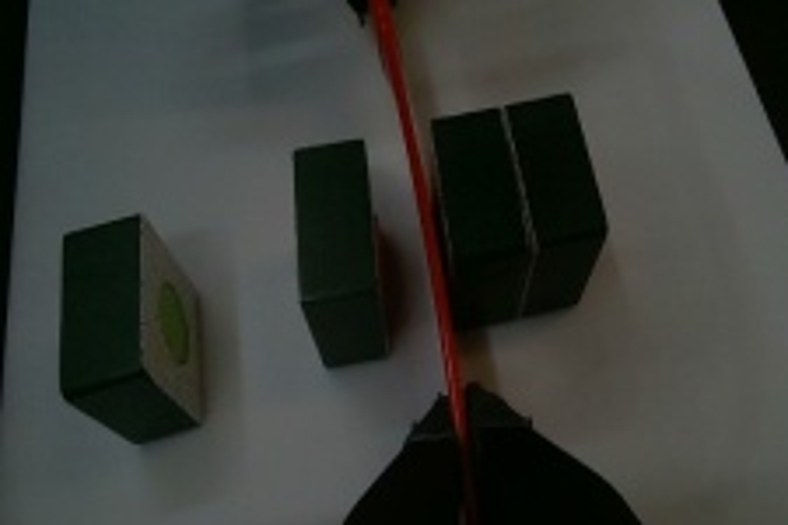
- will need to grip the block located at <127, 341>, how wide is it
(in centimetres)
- Maybe 3.8 cm.
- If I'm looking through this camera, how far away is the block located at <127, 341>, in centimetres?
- Its depth is about 13.9 cm.
